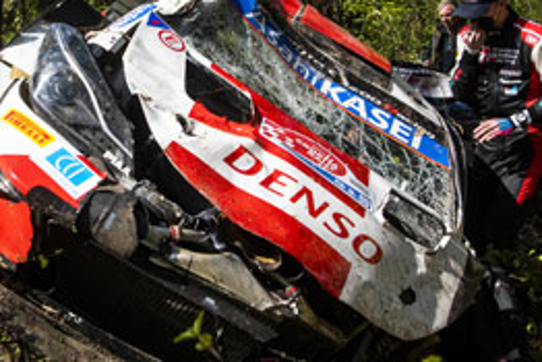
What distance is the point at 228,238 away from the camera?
4035 millimetres

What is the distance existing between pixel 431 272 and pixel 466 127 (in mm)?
1766

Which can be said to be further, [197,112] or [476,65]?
[476,65]

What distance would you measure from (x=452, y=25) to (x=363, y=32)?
934 centimetres

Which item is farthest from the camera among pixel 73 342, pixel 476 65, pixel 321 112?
pixel 476 65

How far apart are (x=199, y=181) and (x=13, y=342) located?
8.80ft

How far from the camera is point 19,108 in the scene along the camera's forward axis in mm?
4257

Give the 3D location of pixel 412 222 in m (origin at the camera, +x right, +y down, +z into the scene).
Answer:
(0.70, 0.20, 4.33)

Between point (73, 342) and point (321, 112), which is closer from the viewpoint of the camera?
point (73, 342)

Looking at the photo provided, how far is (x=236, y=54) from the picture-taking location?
4893 millimetres

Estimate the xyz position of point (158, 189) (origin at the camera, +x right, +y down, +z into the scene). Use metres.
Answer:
(-0.58, 0.04, 4.17)

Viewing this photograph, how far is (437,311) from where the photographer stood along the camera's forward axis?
417cm

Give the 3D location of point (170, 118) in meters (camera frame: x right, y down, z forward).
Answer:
(-0.53, -0.32, 4.27)

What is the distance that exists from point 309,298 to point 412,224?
0.65m

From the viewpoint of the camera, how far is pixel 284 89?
4875 mm

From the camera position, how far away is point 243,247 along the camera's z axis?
4056 millimetres

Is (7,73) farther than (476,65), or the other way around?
(476,65)

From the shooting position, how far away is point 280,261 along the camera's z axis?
4.05 m

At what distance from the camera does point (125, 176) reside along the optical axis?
4.12 m

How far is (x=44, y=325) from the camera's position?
3935mm

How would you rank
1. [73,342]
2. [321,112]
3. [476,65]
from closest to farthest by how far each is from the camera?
[73,342] < [321,112] < [476,65]

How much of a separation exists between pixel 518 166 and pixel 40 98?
3.01 m

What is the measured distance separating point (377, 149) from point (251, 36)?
105 centimetres
